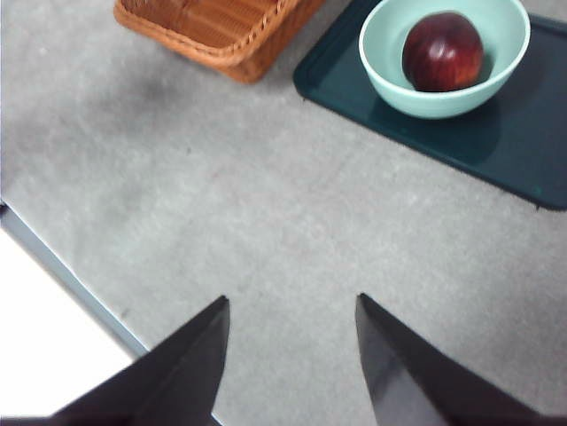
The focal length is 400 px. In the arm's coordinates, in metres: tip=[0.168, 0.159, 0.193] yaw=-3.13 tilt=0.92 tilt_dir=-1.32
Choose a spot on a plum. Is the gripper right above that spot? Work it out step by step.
Plum: at (442, 50)
Spot straight below the gripper: (366, 379)
Gap right in the image ≈ 0.084 m
Gap up in the image ≈ 0.216 m
Image right, in the arm's axes = (cos(yaw), sin(yaw)) = (cos(-3.13), sin(-3.13)) = (-1.000, -0.012)
Image up, in the arm's axes = (-sin(yaw), cos(yaw)) = (0.012, -1.000)
Move = gap right * image right + gap up * image up = 0.084 * (-1.000, -0.012) + 0.216 * (0.012, -1.000) = (-0.081, -0.217) m
Goal = tip + move = (0.168, 0.159) + (-0.081, -0.217) = (0.087, -0.058) m
Distance to move = sqrt((-0.081)^2 + (-0.217)^2) = 0.232 m
Lined up (within 0.02 m)? 0.232 >= 0.02, so no
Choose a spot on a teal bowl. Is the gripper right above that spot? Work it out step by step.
Teal bowl: at (383, 82)
Spot straight below the gripper: (366, 379)
Gap right in the image ≈ 0.038 m
Gap up in the image ≈ 0.198 m
Image right, in the arm's axes = (cos(yaw), sin(yaw)) = (cos(-3.13), sin(-3.13)) = (-1.000, -0.012)
Image up, in the arm's axes = (-sin(yaw), cos(yaw)) = (0.012, -1.000)
Move = gap right * image right + gap up * image up = 0.038 * (-1.000, -0.012) + 0.198 * (0.012, -1.000) = (-0.036, -0.198) m
Goal = tip + move = (0.168, 0.159) + (-0.036, -0.198) = (0.132, -0.039) m
Distance to move = sqrt((-0.036)^2 + (-0.198)^2) = 0.201 m
Lined up (within 0.02 m)? 0.201 >= 0.02, so no
